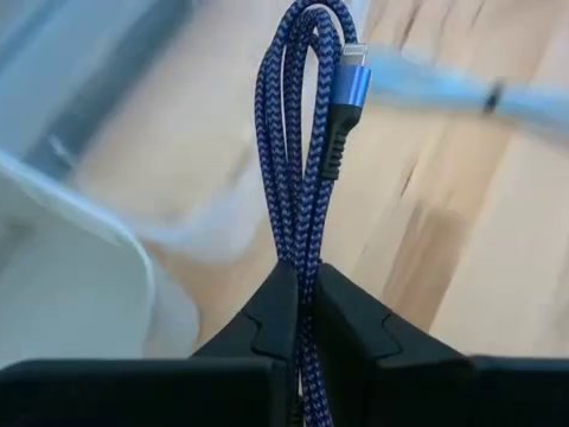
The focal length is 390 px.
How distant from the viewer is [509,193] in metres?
0.207

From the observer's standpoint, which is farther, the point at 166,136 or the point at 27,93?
the point at 166,136

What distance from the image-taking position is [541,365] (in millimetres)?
37

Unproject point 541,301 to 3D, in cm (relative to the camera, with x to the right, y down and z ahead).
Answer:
(12.2, 4.2, 18.6)

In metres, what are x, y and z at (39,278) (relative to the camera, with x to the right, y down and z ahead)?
(-0.139, 0.037, 0.212)

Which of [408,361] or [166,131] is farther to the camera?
[166,131]

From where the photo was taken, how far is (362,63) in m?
0.100

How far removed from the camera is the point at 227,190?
0.223 m

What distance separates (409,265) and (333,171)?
116 millimetres

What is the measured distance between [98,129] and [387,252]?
19.1cm

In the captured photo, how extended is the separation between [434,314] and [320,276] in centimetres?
11.8

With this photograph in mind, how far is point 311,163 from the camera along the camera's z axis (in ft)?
0.329

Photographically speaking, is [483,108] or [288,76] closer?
[288,76]

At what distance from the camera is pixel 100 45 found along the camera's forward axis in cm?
22.6

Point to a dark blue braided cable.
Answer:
[302, 178]

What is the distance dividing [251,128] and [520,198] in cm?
15.5

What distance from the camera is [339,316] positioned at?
0.075 m

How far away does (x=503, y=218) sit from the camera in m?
0.202
